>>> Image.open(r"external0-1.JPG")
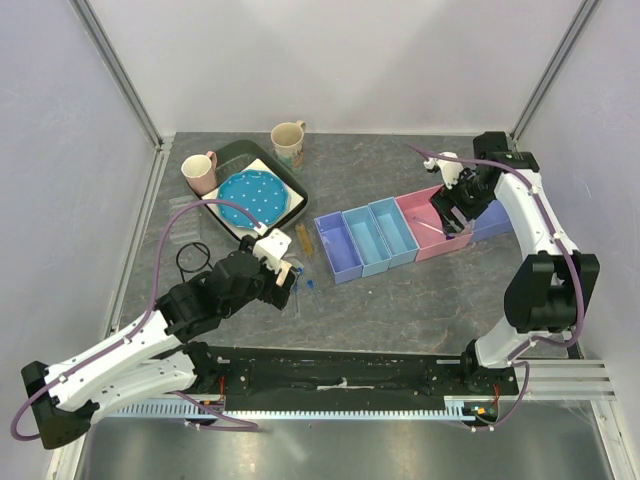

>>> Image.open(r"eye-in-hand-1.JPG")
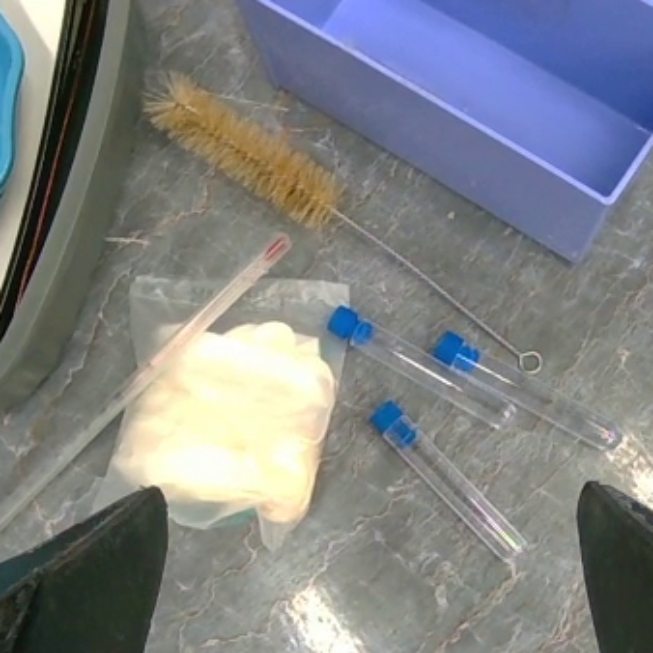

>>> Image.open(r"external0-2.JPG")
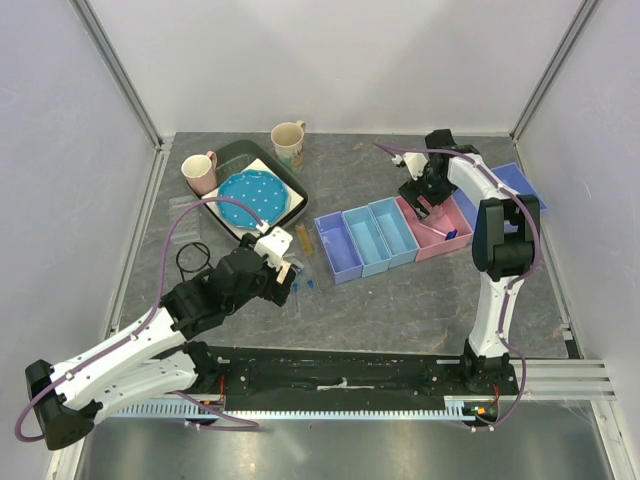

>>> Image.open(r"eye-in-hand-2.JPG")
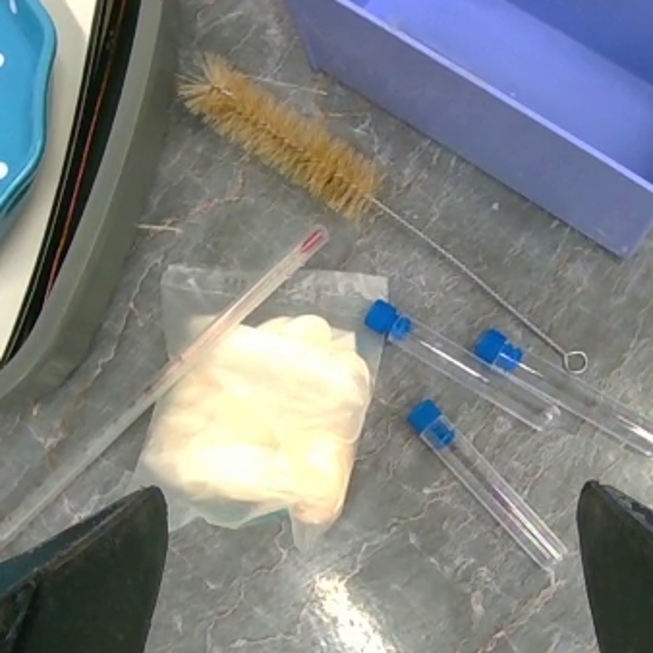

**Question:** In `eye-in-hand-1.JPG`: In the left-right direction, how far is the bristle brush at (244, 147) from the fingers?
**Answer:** left by 5.7 cm

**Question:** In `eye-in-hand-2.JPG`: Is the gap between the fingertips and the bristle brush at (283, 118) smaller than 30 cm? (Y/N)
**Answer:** Y

